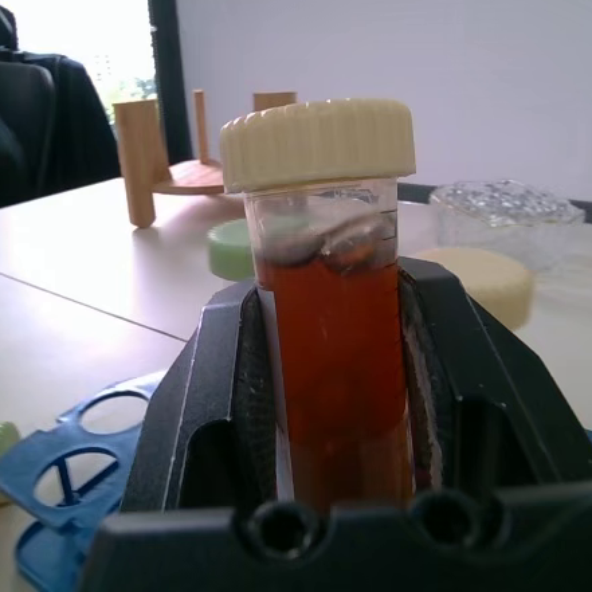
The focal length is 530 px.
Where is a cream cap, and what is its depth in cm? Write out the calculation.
Position in the image: (333, 138)
Endpoints: (222, 152), (412, 133)
Span in pixels = sqrt((412 - 222)^2 + (152 - 133)^2) = 191 px
Physical span: about 2.9 cm
Depth = focal length * physical span / span in pixels = 530 * 2.9 / 191 = 8.0 cm
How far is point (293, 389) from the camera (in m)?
0.088
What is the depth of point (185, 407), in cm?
6.7
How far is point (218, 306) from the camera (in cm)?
8.7
